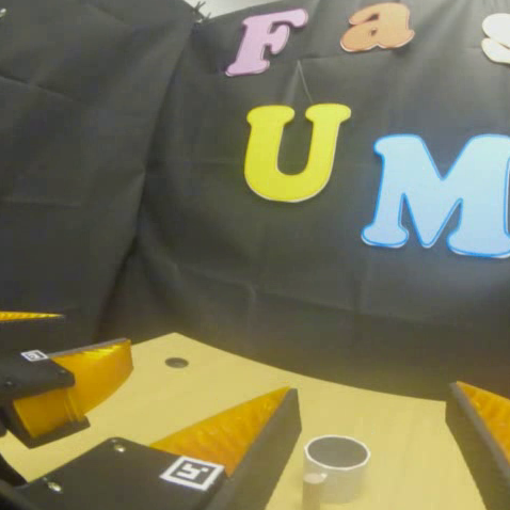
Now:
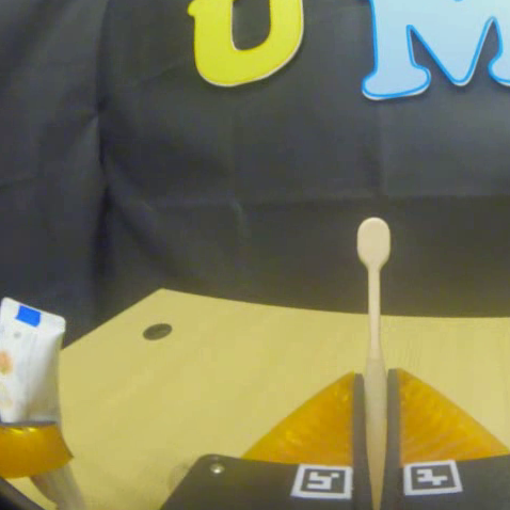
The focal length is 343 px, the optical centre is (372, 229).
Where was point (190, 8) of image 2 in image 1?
[249, 115]
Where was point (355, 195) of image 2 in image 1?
[340, 306]
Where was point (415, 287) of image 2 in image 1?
[369, 371]
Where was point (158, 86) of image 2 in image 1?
[209, 176]
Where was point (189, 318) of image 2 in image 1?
[201, 359]
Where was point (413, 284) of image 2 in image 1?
[368, 369]
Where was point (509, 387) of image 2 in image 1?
[409, 439]
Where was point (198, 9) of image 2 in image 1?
[256, 119]
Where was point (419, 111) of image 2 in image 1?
[396, 258]
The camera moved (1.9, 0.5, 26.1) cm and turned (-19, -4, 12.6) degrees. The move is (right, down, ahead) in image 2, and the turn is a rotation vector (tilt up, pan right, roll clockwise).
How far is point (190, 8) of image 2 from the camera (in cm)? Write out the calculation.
Match in image 1: (249, 115)
Lens distortion: too large to triangulate
Estimated depth ≈ 59.4 cm
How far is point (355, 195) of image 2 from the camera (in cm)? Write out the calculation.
Match in image 1: (340, 306)
Lens distortion: too large to triangulate
Estimated depth ≈ 59.9 cm
